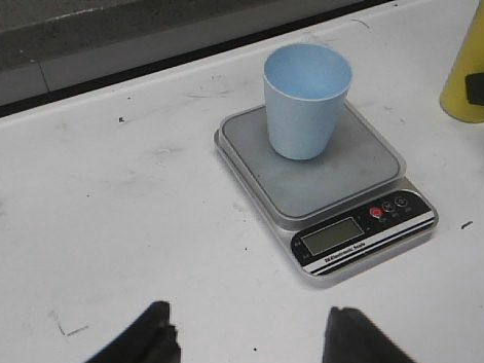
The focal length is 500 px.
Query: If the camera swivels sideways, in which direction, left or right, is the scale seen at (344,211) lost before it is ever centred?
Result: Left.
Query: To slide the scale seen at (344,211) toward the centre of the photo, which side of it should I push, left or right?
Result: Right.
